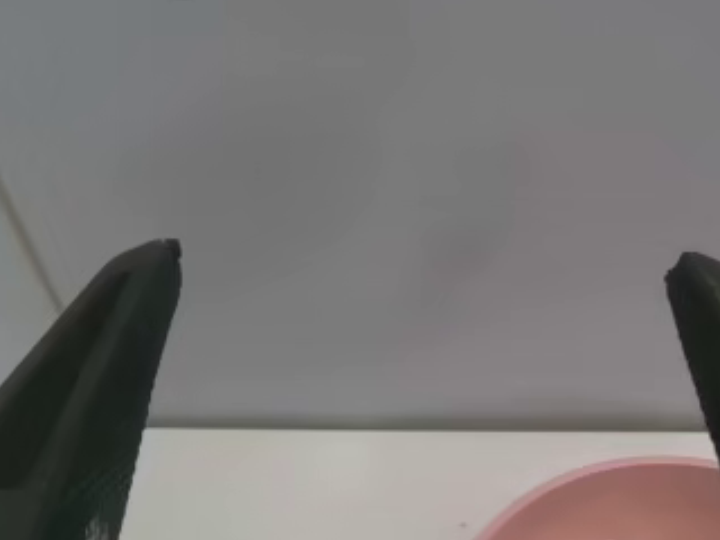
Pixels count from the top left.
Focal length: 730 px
Input: Which one's further back, the surface at (115, 187) or the surface at (426, 496)? Reply in plain English.
Output: My answer is the surface at (426, 496).
Input: Which object, the surface at (214, 172) or the surface at (239, 496), has more distance to the camera? Reply in plain English.
Output: The farther one is the surface at (239, 496).
Input: i need the depth for the surface at (338, 187)
Use meters. Reply in plain English.
Output: 0.238 m.
